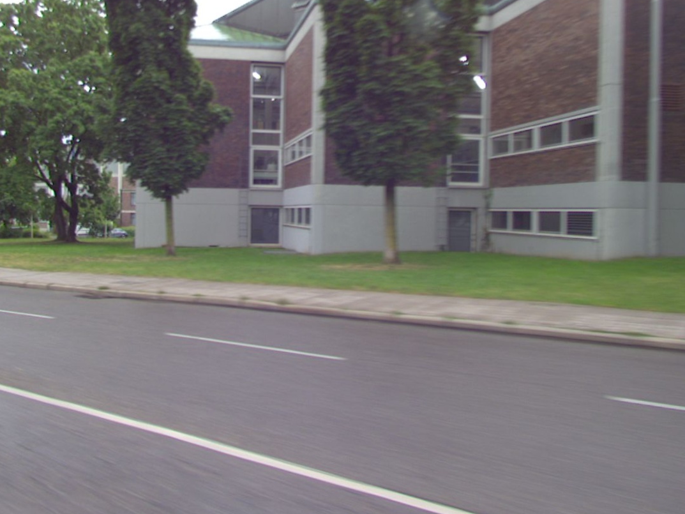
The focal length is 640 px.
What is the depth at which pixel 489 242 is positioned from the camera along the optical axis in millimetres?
26012

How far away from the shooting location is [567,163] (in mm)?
21026

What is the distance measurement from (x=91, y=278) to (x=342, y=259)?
29.7 feet

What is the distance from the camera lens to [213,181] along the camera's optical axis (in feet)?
98.7

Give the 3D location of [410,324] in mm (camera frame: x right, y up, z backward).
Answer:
(1085, -1066, -10757)

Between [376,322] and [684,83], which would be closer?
[376,322]

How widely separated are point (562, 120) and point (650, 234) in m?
4.38

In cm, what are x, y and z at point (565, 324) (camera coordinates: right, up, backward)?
(336, -97, -1022)

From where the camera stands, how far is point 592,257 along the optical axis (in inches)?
783

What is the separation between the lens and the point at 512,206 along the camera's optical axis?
2423 cm

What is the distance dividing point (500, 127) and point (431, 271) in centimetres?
901

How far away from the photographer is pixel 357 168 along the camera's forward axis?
18082 mm

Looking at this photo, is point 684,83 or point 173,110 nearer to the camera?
point 684,83

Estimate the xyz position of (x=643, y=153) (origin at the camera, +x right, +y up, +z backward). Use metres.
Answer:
(8.62, 2.94, -19.32)

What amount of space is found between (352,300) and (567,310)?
4018mm

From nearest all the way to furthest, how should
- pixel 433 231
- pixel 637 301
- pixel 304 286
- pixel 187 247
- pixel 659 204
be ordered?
pixel 637 301
pixel 304 286
pixel 659 204
pixel 433 231
pixel 187 247

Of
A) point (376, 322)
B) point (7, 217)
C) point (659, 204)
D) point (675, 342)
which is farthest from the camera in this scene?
point (7, 217)

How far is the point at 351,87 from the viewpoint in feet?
57.4

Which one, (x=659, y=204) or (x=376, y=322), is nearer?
(x=376, y=322)

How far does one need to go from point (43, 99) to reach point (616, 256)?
32.6 metres

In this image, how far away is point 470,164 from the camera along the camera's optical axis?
2788cm

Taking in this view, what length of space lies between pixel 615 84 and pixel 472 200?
7.84m

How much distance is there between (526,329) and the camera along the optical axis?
9787 millimetres
